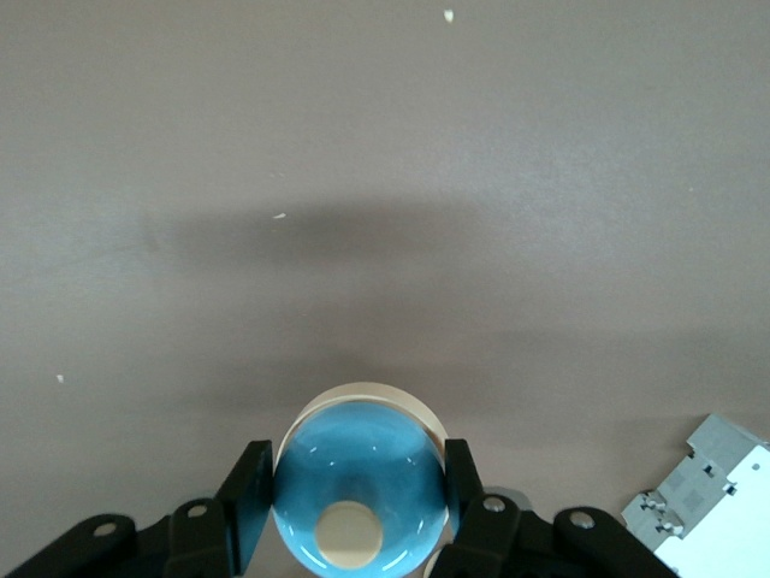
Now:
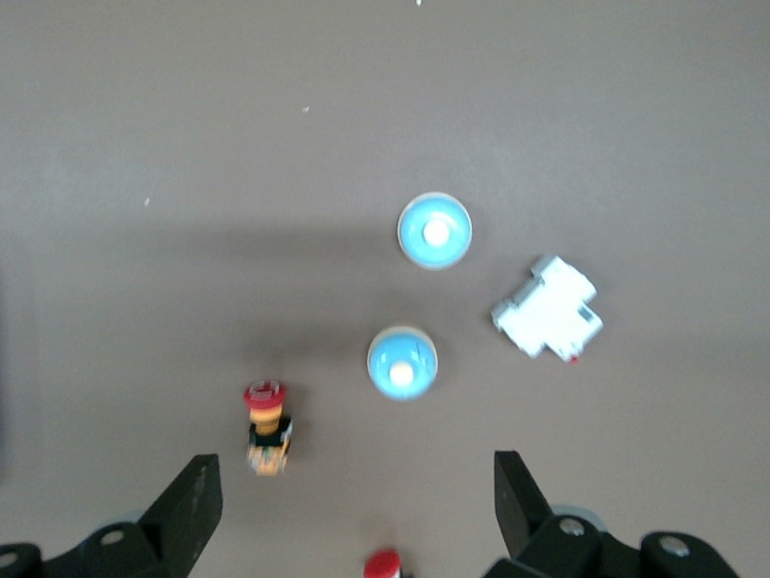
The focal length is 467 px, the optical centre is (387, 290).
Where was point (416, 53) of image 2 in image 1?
[454, 102]
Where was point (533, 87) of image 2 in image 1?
[667, 134]
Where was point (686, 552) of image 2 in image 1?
on the gripper
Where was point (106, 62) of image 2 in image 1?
out of view
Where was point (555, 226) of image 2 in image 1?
[725, 367]
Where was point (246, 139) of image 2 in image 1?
[193, 270]
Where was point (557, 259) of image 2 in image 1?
[755, 446]
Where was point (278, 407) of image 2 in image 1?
out of view
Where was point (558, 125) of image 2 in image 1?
[720, 196]
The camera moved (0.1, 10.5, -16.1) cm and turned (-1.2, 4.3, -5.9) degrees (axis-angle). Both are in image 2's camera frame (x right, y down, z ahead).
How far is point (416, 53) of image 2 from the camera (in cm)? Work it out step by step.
In image 1: (454, 102)
Lens distortion: small
Corrected for the turn = (454, 102) rotated by (1.2, -4.3, 5.9) degrees = (438, 99)
Shift in y = 99 − 53 = 46 px
Pixels from centre = 99 − 290 = -191 px
Depth = (focal length × move down − pixels from centre × move ahead) / shift = (467 × 10.5 − (-191) × (-16.1)) / 46 = (4903.5 − 3075.1) / 46 = 1828.4 / 46 = 39.7 cm
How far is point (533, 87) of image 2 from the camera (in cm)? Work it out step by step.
In image 1: (667, 134)
Lens distortion: small
Corrected for the turn = (667, 134) rotated by (1.2, -4.3, 5.9) degrees = (637, 157)
Shift in x = 637 − 533 = 104 px
Pixels from centre = 637 − 387 = 250 px
Depth = (focal length × move right − pixels from centre × move ahead) / shift = (467 × 0.1 − 250 × (-16.1)) / 104 = (46.7 − (-4025)) / 104 = 4071.7 / 104 = 39.2 cm
